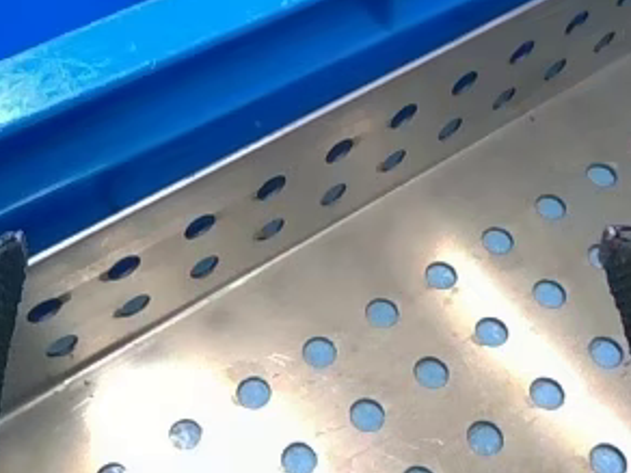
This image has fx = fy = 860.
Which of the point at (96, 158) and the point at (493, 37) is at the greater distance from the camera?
The point at (493, 37).
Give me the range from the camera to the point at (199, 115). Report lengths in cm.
About 15.6 centimeters.
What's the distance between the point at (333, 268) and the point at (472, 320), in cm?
About 3.1 centimeters.
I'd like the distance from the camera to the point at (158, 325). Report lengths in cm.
About 17.9 centimeters.
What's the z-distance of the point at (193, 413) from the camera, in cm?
About 17.2 centimeters.
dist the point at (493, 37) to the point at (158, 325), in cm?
About 9.0 centimeters.
